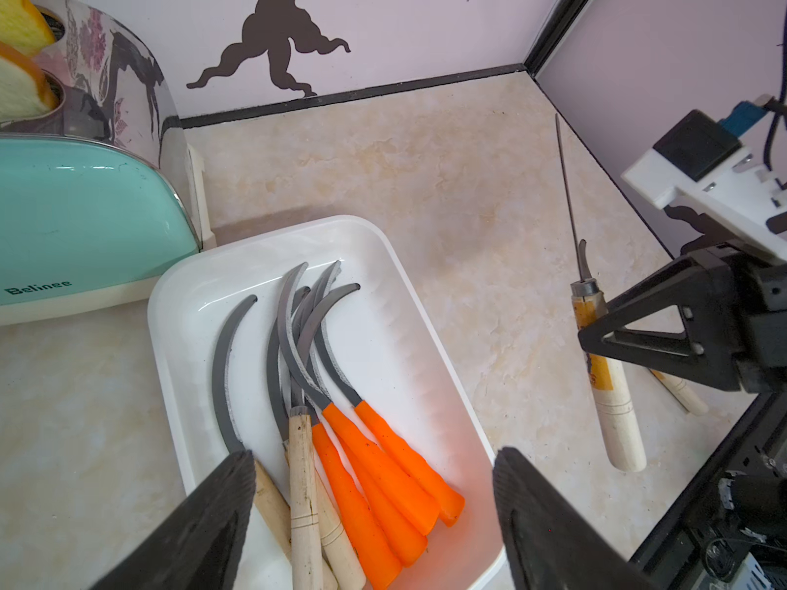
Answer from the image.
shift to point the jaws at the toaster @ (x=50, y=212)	Left 21.9 centimetres / up 2.6 centimetres
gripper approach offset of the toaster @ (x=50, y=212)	16.0 centimetres
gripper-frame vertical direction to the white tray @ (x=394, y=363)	Down
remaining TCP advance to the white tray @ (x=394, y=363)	25.1 centimetres
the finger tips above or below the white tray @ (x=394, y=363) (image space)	Below
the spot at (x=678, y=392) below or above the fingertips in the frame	Above
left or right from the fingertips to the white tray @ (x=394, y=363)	Right
